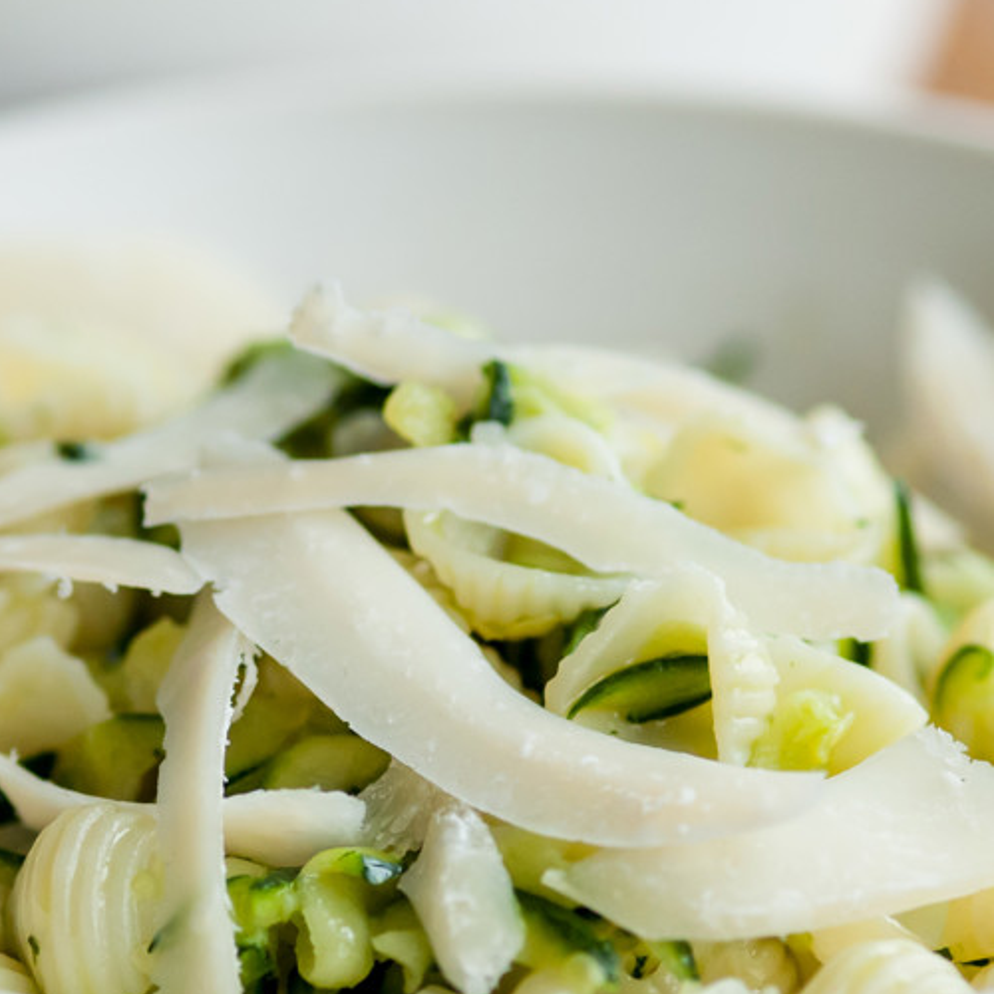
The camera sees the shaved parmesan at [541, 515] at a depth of 34.8 centimeters.
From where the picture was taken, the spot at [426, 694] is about 33.7 centimeters away.
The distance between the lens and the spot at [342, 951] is 32.7 centimeters.
